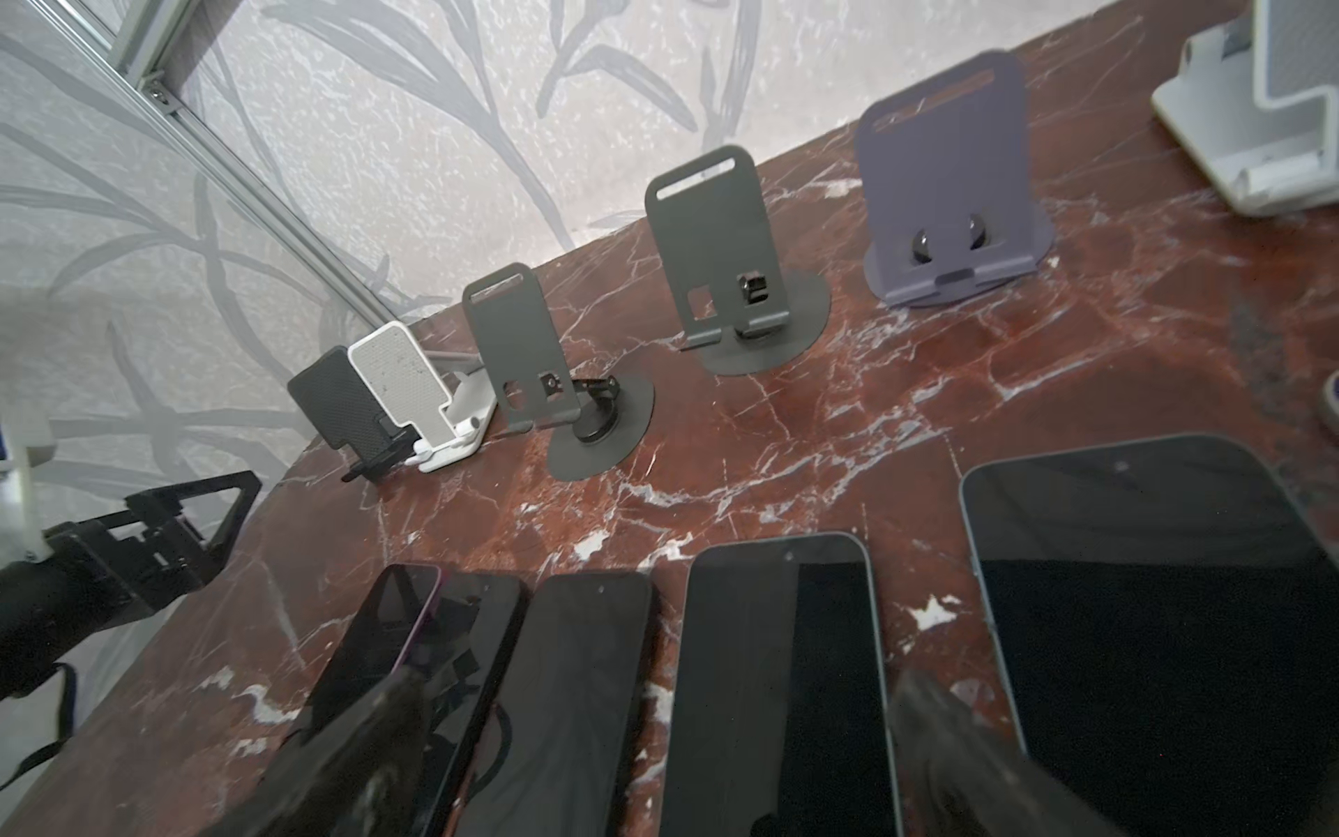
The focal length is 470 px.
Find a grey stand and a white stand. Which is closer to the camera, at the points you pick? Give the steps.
Grey stand: pixel (764, 321), depth ≈ 24.2 cm
White stand: pixel (388, 358), depth ≈ 35.4 cm
Depths: 24.2 < 35.4
Closer to the camera: grey stand
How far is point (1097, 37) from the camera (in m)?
0.299
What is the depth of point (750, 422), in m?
0.246
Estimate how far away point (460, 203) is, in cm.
61.1
